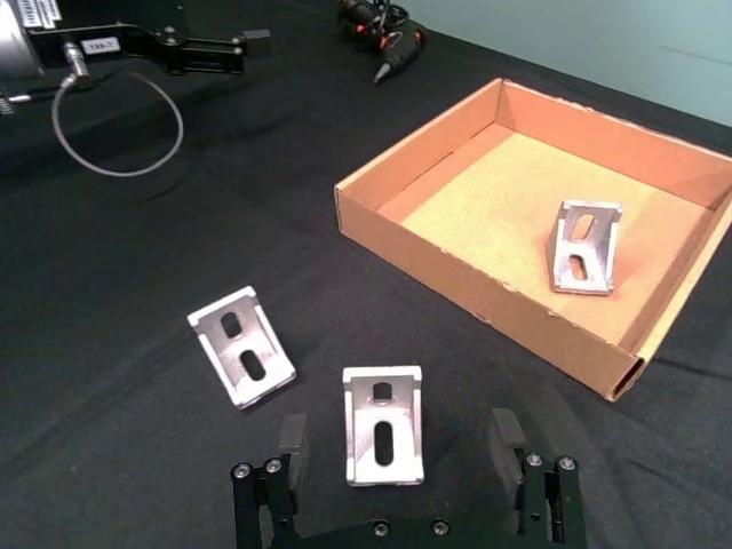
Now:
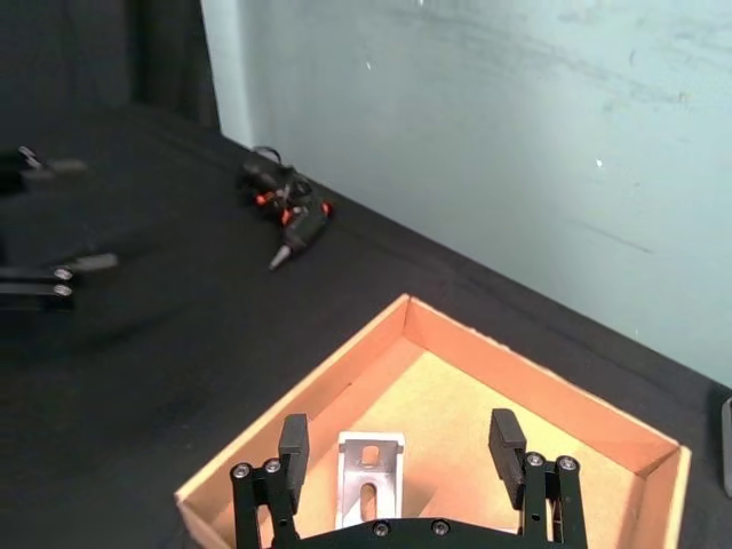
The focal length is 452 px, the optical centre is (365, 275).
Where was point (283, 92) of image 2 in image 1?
out of view
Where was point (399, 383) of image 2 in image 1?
[493, 152]
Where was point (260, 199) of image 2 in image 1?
[359, 28]
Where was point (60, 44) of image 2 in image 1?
out of view
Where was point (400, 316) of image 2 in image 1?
[493, 99]
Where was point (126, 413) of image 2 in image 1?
[278, 172]
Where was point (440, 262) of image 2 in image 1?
[528, 73]
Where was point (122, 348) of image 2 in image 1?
[266, 136]
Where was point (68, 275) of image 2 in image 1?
[237, 43]
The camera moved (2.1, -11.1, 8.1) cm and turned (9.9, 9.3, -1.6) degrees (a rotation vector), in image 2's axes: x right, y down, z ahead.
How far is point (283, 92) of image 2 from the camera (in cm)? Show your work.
In image 1: out of view, so can't triangulate
Depth by eye ~ 91.0 cm
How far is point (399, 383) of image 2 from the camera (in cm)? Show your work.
In image 1: (493, 152)
Lens distortion: small
Without the rotation = (493, 152) rotated by (-9.9, -9.3, 1.6) degrees = (416, 238)
Disparity in y = 238 - 383 = -145 px
Pixels from centre = 238 - 275 = -37 px
Depth = (focal length * move down - pixels from centre * move ahead) / disparity = (452 * (-11.1) - (-37) * 8.1) / (-145) = (-5017.2 - (-299.7)) / (-145) = -4717.5 / (-145) = 32.5 cm
